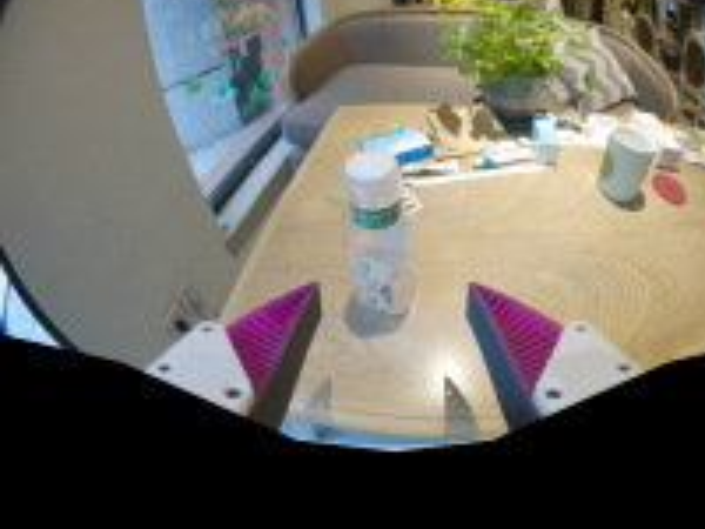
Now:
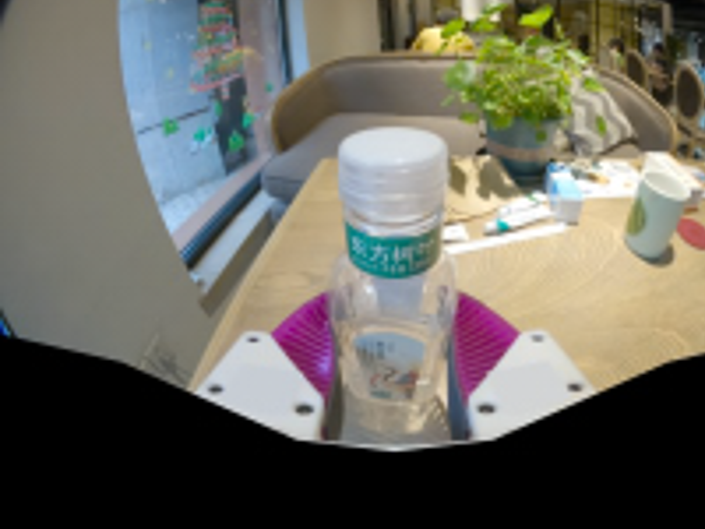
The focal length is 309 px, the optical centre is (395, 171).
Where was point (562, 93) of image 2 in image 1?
[545, 54]
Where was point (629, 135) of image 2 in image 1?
[629, 95]
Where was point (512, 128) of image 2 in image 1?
[500, 82]
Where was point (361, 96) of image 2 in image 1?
[373, 49]
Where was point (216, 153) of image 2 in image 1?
[233, 107]
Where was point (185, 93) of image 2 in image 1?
[203, 53]
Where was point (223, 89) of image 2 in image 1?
[242, 47]
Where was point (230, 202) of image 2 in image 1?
[252, 150]
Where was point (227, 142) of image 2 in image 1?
[246, 95]
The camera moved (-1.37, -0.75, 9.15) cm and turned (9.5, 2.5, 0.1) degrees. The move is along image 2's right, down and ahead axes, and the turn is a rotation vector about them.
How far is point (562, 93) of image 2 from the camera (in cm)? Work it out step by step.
Match in image 1: (545, 54)
Lens distortion: too large to triangulate
Depth by eye ~ 40.7 cm
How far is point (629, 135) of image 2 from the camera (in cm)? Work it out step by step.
Match in image 1: (629, 95)
Lens distortion: too large to triangulate
Depth by eye ~ 112.2 cm
